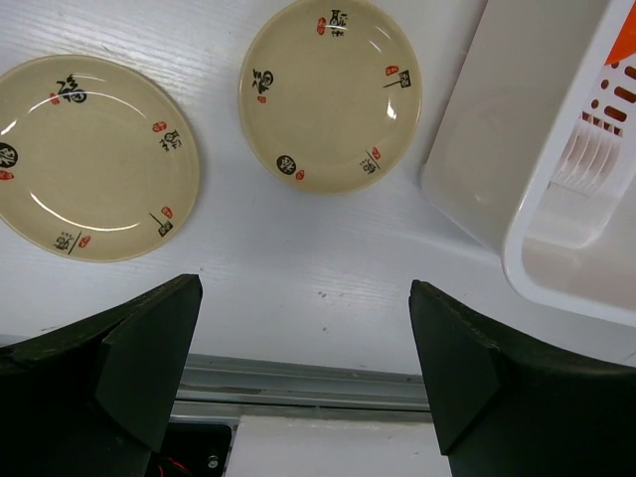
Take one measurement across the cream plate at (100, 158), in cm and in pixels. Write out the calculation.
Real span: about 15.0 cm
Edges: (99, 60), (99, 260)
Span in pixels = 260 - 60 = 200 px
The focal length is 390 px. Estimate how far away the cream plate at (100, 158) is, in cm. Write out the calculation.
Distance from the camera = focal length * real span / span in pixels = 390 * 15.0 / 200 = 29.2 cm
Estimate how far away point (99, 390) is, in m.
0.084
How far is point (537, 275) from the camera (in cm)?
23.7
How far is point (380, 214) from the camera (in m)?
0.371
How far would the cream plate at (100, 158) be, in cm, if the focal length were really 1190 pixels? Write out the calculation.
Distance from the camera = focal length * real span / span in pixels = 1190 * 15.0 / 200 = 89.2 cm
